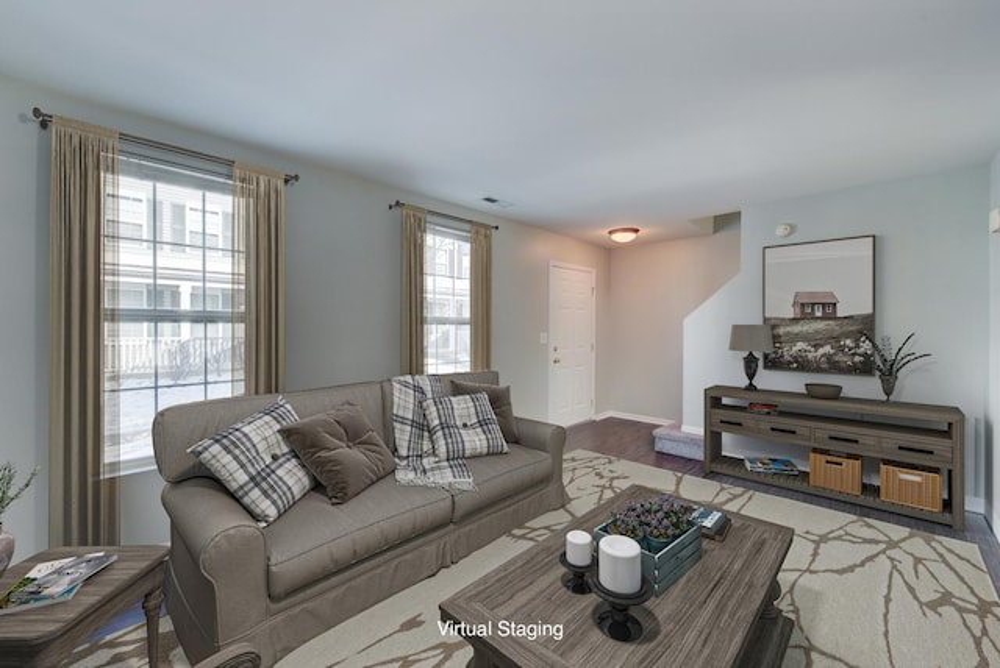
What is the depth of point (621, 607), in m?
1.24
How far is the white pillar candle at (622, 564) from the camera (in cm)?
122.9
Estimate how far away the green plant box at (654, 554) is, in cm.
150.9
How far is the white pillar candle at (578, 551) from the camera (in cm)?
142.7
